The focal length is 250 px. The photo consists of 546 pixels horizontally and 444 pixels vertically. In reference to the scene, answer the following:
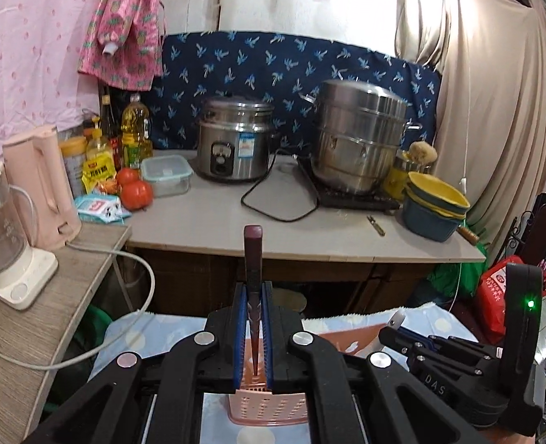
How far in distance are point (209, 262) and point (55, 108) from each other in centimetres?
75.0

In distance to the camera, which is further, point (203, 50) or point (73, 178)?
point (203, 50)

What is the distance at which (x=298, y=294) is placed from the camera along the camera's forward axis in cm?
103.8

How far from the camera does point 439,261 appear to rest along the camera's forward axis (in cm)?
60.3

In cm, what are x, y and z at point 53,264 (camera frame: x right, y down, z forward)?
(-39.4, 7.8, 32.1)

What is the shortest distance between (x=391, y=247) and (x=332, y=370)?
24.59 inches

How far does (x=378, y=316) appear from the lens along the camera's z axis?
0.458 metres

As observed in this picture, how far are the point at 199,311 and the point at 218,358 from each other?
835 mm

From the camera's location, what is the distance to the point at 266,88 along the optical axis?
0.884 meters

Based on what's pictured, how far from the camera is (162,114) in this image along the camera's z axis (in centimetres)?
92.9

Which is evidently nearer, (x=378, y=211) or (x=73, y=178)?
(x=73, y=178)

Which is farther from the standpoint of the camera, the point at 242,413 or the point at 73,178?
the point at 73,178

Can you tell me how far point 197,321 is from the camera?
1.295 ft

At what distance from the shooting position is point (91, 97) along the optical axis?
0.663 m

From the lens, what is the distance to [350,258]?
56.3 centimetres

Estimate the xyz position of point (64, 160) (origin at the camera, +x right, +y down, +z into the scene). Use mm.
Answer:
(-595, -180, 524)

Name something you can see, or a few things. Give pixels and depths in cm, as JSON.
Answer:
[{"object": "dark red chopstick", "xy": [254, 273], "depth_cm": 11.5}]

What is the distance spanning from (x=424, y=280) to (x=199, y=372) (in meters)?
1.013
